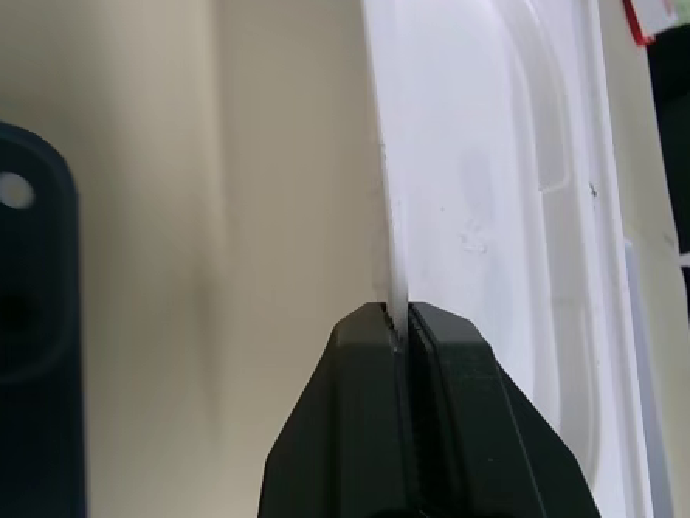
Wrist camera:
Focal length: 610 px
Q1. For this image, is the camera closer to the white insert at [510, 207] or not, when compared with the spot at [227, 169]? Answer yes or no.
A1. no

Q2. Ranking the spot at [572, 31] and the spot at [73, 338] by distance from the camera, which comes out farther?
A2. spot at [572, 31]

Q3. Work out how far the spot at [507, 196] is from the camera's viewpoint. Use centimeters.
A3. 17.2

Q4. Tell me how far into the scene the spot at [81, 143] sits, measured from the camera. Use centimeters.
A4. 11.7

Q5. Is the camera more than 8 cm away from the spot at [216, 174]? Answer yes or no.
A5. yes

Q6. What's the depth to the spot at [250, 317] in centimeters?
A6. 14.5

